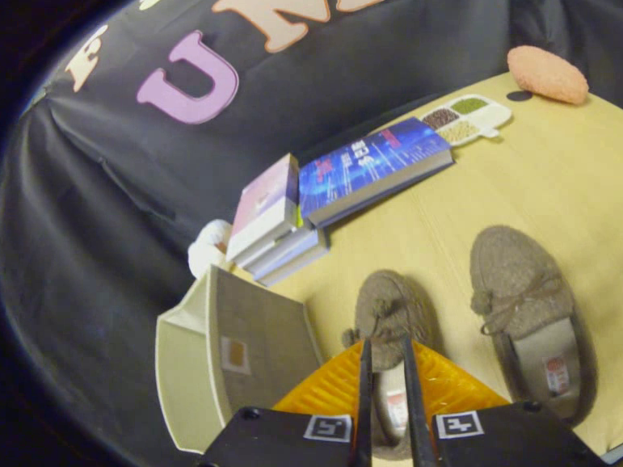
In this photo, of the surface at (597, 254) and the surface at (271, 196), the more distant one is the surface at (271, 196).
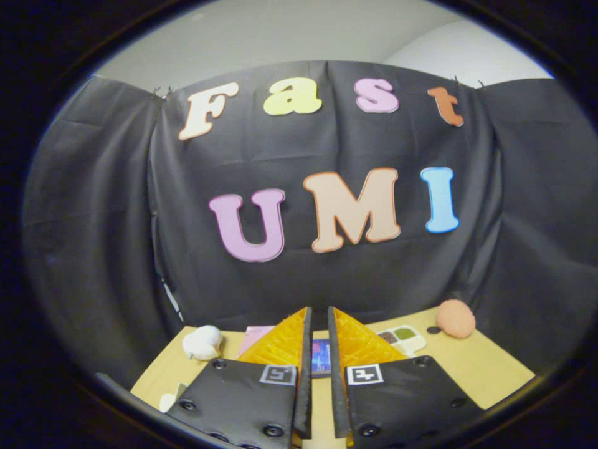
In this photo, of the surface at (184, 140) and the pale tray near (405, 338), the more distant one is the surface at (184, 140).
